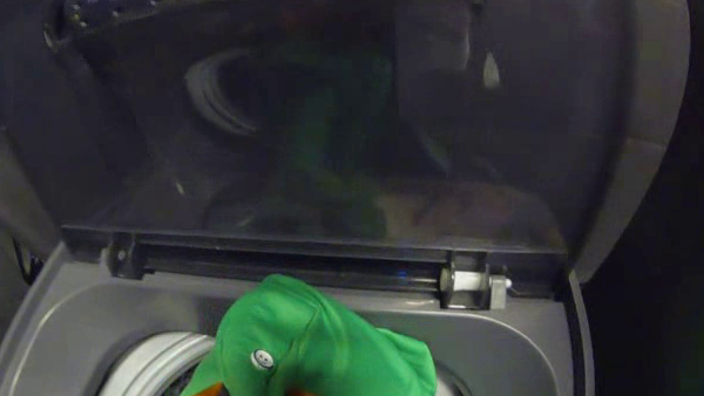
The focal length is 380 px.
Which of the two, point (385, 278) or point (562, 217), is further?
point (385, 278)

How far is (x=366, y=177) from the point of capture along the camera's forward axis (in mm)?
202

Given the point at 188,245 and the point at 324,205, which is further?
the point at 188,245

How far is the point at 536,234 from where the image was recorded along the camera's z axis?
213mm

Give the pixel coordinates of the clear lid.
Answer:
(319, 89)

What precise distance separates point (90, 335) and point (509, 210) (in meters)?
0.303

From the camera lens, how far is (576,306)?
8.00 inches

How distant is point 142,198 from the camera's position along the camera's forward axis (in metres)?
0.221

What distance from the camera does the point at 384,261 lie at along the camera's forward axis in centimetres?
24.4

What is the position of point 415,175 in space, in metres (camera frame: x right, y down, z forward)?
(0.034, -0.014, 0.198)

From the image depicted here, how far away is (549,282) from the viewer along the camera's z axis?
0.229m

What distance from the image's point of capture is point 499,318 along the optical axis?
0.211m

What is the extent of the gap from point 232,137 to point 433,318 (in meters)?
0.165

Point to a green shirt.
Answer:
(319, 361)

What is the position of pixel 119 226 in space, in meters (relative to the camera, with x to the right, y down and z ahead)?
(-0.164, 0.021, 0.237)

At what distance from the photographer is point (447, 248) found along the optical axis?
22.7 cm

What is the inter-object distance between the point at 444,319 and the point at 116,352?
246mm

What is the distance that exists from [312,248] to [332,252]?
0.013 metres
